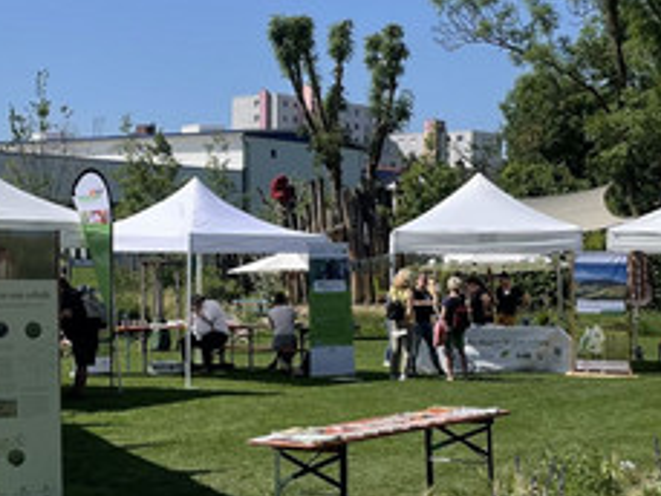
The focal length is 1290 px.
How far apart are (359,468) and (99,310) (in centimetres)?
914

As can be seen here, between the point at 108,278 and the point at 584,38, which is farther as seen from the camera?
the point at 584,38

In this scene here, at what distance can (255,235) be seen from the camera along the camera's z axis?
1776 centimetres

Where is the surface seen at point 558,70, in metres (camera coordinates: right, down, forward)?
(6.89, -5.37, 39.42)

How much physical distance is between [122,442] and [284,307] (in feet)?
27.3

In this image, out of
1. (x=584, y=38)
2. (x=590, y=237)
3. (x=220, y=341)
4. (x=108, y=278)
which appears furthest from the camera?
(x=584, y=38)

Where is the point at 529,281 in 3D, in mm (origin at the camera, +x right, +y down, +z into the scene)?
(5173, 875, 33759)

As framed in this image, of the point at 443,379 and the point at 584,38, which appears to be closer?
the point at 443,379

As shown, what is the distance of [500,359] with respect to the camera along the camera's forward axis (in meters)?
20.2

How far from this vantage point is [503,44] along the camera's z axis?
3891 centimetres

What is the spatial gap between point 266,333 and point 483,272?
8.95 meters

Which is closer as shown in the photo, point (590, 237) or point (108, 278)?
point (108, 278)

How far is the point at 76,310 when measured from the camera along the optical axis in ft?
53.3

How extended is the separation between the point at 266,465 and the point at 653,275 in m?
25.6

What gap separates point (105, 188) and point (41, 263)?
25.4ft

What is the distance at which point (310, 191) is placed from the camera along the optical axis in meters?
38.8

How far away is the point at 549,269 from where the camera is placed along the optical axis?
33.1m

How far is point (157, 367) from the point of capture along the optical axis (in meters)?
19.6

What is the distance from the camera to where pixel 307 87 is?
41433 millimetres

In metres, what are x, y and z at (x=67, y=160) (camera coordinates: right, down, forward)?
(-10.00, -3.34, 48.75)

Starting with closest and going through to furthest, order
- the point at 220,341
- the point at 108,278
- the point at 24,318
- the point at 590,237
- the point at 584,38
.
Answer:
the point at 24,318, the point at 108,278, the point at 220,341, the point at 590,237, the point at 584,38

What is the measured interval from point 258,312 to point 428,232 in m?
9.26

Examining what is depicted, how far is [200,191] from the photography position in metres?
19.0
